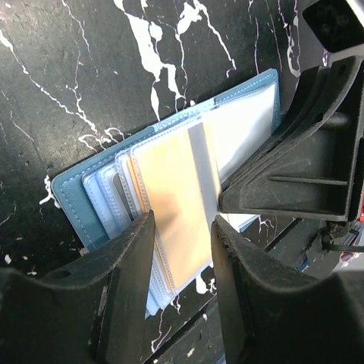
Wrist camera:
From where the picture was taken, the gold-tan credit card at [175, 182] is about 16.0 centimetres away.
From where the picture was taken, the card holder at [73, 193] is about 13.3 centimetres away.
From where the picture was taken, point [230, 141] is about 19.0 centimetres away.
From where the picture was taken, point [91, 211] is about 14.0 centimetres away.
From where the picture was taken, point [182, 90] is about 16.5 centimetres away.
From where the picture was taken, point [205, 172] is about 17.4 centimetres away.
